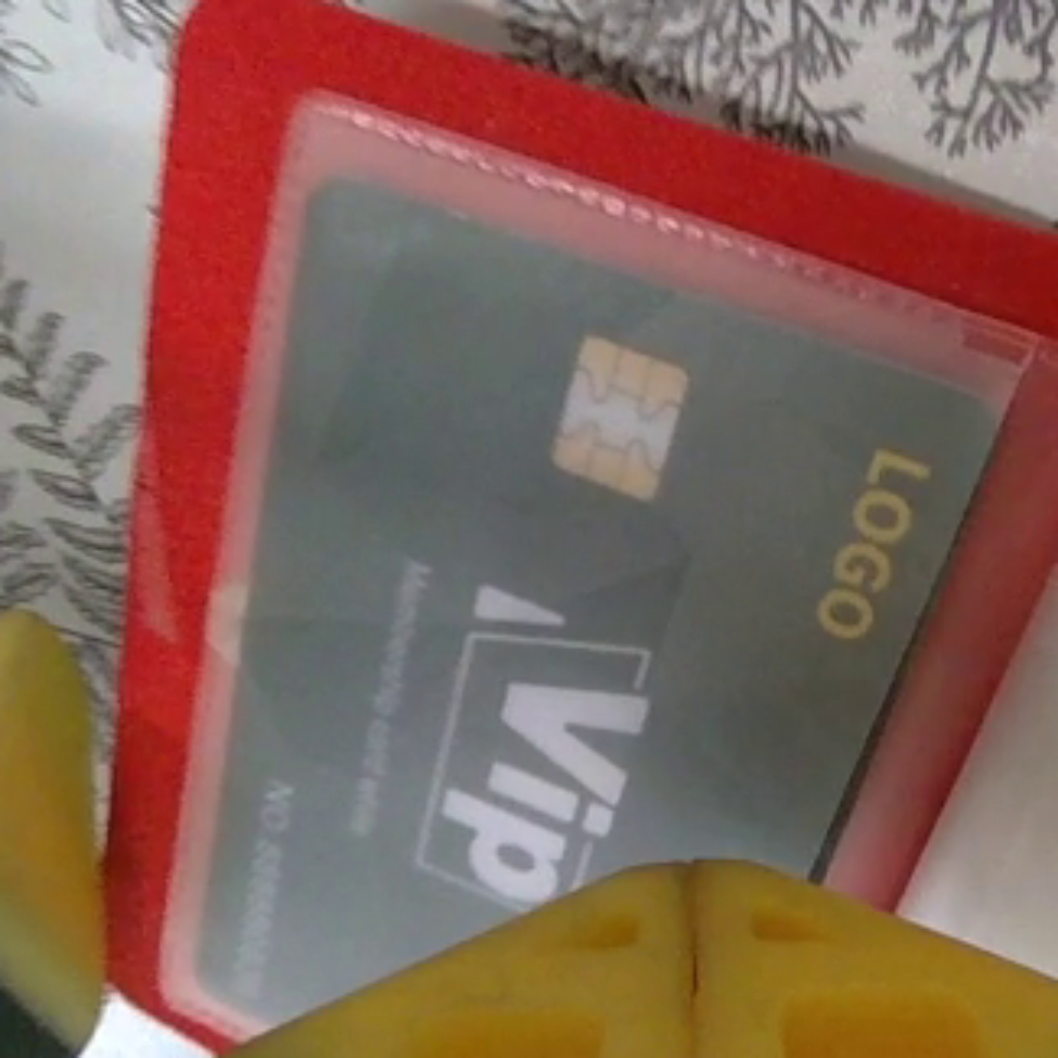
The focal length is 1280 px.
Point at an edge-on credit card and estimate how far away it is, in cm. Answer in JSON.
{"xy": [607, 538], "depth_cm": 9.6}
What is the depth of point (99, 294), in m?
0.131
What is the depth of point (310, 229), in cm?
9.9
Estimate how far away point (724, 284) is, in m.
0.089
